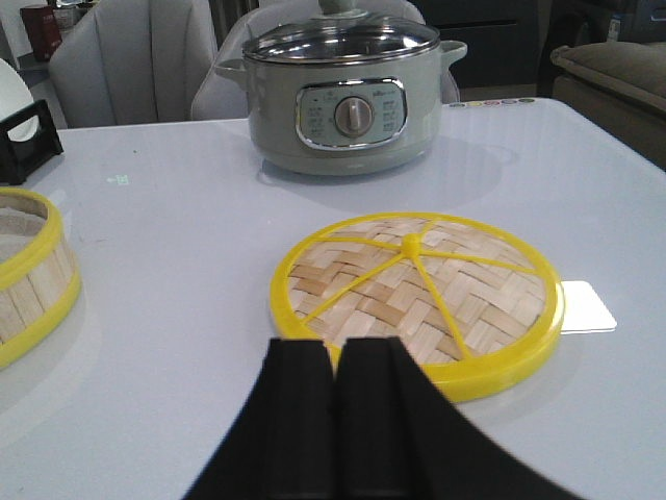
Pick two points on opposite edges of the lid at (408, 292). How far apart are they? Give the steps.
Actual size ≈ 21.4 cm
Endpoints: (288, 254), (556, 340)
Size in pixels = √((556 − 288)² + (340 − 254)²) = 281 px
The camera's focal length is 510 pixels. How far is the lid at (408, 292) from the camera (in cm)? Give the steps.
Depth = focal length × actual size ÷ size in pixels = 510 × 21.4 ÷ 281 = 38.8 cm
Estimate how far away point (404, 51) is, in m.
0.541
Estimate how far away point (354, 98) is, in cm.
53.3
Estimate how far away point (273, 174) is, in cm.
64.2
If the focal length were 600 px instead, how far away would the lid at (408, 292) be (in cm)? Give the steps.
Depth = focal length × actual size ÷ size in pixels = 600 × 21.4 ÷ 281 = 45.7 cm
